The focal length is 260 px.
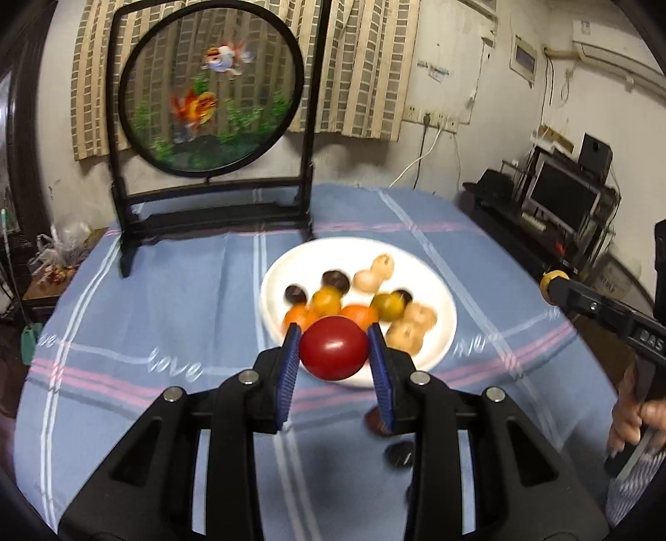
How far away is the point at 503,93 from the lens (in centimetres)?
95.5

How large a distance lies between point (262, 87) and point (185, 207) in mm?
314

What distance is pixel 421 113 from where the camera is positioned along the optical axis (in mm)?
1001

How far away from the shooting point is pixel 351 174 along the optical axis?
1120 millimetres

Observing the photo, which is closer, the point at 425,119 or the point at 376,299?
the point at 376,299

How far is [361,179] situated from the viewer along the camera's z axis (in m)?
1.144

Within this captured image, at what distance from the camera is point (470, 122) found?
106.2 centimetres

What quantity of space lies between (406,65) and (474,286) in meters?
0.875

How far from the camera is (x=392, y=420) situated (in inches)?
2.51

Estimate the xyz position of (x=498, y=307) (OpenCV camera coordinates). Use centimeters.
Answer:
(27.4, 7.2, 35.7)

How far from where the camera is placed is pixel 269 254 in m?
0.419

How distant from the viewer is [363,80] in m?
0.736

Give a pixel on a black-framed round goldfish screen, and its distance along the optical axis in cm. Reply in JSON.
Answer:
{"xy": [210, 96], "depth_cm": 29.0}

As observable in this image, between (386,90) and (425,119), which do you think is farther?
(425,119)

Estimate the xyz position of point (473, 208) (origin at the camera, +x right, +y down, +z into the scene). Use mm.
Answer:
(745, -293, 1196)

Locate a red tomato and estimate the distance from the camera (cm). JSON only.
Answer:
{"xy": [334, 348], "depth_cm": 10.5}

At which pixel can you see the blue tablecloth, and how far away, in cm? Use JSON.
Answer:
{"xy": [146, 300], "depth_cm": 29.2}

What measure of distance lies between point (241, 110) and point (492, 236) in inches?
47.00

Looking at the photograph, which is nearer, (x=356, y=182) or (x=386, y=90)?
(x=386, y=90)

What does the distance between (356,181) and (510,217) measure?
74.3cm
